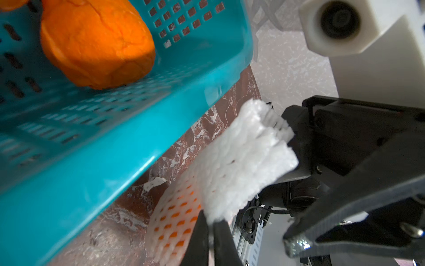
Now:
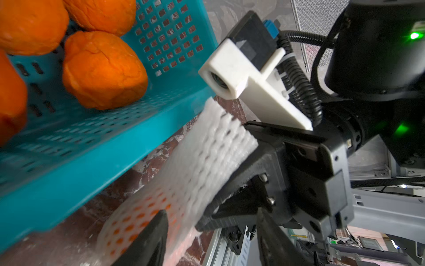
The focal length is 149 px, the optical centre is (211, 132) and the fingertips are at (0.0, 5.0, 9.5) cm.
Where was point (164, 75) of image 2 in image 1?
[175, 46]
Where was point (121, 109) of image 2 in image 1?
[123, 88]
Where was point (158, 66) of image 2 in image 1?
[167, 35]
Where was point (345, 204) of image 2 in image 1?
out of view
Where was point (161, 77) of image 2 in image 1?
[171, 49]
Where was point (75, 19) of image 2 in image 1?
out of view
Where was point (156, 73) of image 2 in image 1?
[165, 44]
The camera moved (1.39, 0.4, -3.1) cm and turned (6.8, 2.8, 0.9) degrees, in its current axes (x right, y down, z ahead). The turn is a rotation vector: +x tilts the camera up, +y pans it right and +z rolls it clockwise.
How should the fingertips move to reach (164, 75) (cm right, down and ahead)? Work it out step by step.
Same point in image 1: (175, 46)
Lens distortion: small
With the camera's turn undone = (175, 46) rotated by (-6.8, -2.8, -0.9) degrees = (168, 68)
Disparity in y = 68 - 75 = -7 px, too small to triangulate
Depth by eye ≈ 20.9 cm
Right of the camera ≈ -6.6 cm
Down from the camera ≈ -7.4 cm
From the fingertips = (right, down, depth) - fingertips = (-6.6, -7.4, 20.9) - (0.0, 5.0, 9.5) = (-6.6, -12.4, 11.4) cm
If I closed now, would that point be between the fingertips? no
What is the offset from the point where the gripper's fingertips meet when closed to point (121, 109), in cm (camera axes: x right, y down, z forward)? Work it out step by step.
Same point in image 1: (123, 88)
Lens distortion: small
With the camera's turn undone = (123, 88) rotated by (-6.8, -2.8, -0.9) degrees = (115, 107)
Disparity in x = 115 - 121 = -6 px, too small to triangulate
Depth by eye ≈ 13.9 cm
Right of the camera = (x - centre x) * depth / focal length = (121 - 211) * 13.9 / 149 = -8.4 cm
Down from the camera = (y - centre y) * depth / focal length = (109 - 132) * 13.9 / 149 = -2.1 cm
From the fingertips = (right, down, depth) - fingertips = (-8.4, -2.1, 13.9) - (0.0, 5.0, 9.5) = (-8.4, -7.1, 4.4) cm
If I closed now, would that point be between the fingertips? no
